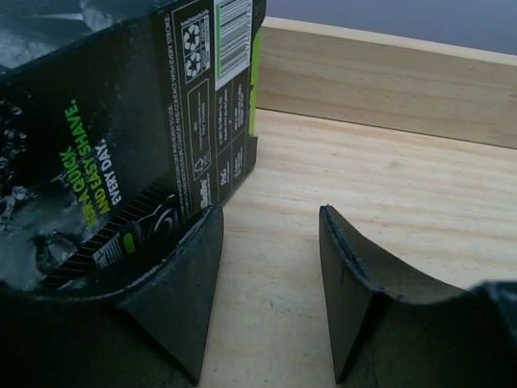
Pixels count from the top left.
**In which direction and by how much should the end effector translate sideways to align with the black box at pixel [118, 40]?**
3.0 centimetres to the left

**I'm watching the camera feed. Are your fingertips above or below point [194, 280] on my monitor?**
above

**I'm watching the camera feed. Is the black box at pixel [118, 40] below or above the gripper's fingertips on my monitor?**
above

